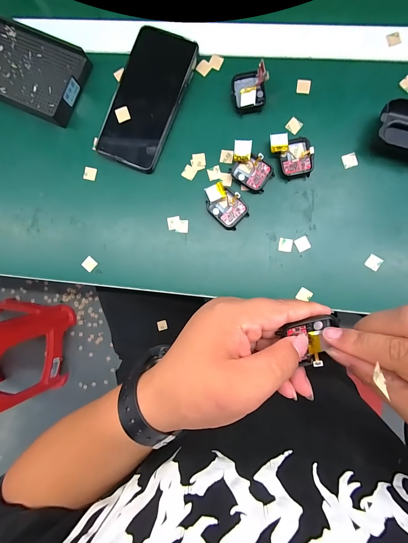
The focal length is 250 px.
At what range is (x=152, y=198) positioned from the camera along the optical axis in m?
0.31

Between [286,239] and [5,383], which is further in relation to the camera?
[5,383]

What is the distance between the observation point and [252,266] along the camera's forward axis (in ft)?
0.99

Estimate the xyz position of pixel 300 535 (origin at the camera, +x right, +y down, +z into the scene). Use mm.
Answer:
(62, 168, 157)

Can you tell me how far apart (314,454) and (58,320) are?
3.395 ft

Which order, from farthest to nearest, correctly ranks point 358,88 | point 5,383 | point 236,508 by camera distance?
point 5,383, point 358,88, point 236,508

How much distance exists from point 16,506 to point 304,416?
27.9 cm

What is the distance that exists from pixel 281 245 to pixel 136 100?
0.25 meters

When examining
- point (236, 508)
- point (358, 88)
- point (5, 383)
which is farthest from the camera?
point (5, 383)

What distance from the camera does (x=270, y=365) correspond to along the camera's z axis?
15.7cm

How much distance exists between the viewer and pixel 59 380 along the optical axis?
1022 millimetres

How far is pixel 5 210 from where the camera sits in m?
0.32

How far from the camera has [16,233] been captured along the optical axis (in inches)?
12.70

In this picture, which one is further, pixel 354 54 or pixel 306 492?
pixel 354 54

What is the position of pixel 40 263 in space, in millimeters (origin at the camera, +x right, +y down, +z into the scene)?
(-211, -10, 319)

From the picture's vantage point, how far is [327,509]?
0.17m

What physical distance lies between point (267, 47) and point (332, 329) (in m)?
0.34

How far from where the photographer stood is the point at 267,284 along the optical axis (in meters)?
0.30

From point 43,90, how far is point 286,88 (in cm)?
30.1

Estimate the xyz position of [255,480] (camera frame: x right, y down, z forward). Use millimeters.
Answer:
(40, 162, 192)

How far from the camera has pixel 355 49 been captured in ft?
0.97

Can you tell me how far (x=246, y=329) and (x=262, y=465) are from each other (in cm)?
13.3

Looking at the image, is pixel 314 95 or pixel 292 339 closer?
pixel 292 339
